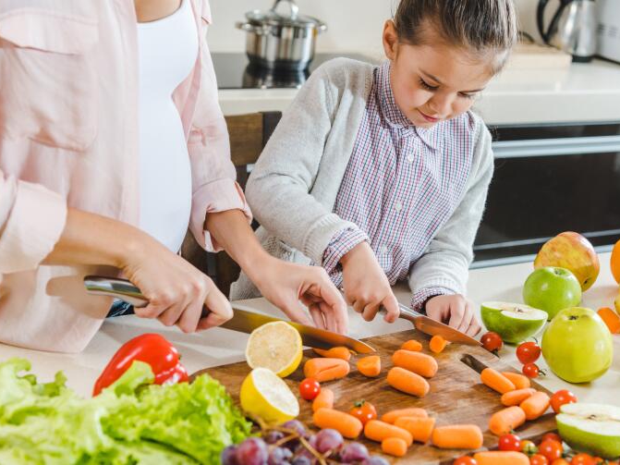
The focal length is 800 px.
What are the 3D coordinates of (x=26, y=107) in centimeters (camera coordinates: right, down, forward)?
(-36, -16, 103)

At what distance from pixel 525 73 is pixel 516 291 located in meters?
1.51

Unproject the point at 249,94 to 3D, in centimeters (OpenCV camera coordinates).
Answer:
(-18, -41, 237)

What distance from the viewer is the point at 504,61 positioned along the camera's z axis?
4.80 ft

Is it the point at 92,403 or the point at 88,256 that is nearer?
the point at 92,403

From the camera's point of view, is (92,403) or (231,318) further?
(231,318)

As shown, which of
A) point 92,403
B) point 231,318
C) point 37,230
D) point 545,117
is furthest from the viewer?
point 545,117

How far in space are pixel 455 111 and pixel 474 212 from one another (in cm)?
30

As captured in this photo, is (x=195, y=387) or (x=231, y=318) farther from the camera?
(x=231, y=318)

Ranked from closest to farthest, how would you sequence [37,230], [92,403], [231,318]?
[92,403], [37,230], [231,318]

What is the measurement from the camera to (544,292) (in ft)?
4.76

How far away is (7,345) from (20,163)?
301 millimetres

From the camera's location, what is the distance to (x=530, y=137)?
2.73 m

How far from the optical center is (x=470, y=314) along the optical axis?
141cm

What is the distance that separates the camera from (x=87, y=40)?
3.51 ft

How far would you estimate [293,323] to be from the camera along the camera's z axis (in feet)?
4.06

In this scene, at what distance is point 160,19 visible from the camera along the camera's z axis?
3.99ft

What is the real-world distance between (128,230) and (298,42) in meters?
1.64

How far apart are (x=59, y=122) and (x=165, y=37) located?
24 cm

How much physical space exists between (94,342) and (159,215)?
23cm

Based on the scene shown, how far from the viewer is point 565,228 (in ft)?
10.1

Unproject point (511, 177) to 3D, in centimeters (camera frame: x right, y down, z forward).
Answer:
(70, -19, 279)

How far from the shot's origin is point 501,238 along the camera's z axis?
9.58 ft
